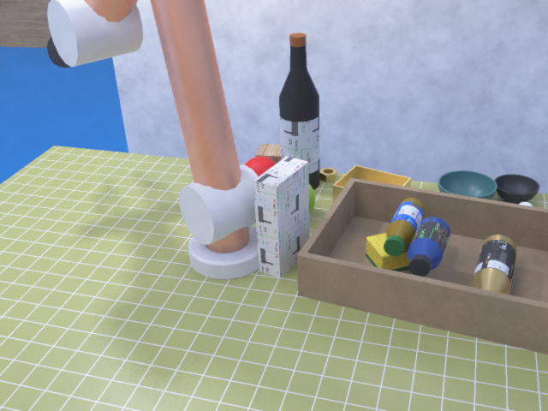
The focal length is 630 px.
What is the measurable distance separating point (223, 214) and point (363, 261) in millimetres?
248

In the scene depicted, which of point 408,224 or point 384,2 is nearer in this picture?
point 408,224

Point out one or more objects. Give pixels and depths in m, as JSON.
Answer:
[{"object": "box", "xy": [282, 215], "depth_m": 0.961}, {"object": "nut", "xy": [328, 175], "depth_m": 1.273}]

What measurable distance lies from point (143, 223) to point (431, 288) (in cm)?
55.6

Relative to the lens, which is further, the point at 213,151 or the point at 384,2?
the point at 384,2

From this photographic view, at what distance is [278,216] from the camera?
95.2 cm

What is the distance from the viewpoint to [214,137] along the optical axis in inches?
36.93

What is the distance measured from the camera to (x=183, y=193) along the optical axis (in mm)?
988

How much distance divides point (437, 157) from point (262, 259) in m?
0.757

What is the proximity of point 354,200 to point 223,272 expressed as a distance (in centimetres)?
28.8

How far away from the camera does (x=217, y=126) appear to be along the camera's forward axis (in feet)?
3.076

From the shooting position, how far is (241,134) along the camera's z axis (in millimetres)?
1726

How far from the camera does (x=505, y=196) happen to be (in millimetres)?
1162

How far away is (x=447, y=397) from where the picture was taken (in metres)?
0.782

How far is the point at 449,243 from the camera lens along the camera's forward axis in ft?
3.507

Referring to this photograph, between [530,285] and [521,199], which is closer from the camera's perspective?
[530,285]

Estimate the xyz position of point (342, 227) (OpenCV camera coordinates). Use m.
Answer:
(0.120, 0.038, 1.100)

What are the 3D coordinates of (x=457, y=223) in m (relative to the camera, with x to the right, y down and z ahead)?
(0.313, 0.030, 1.079)
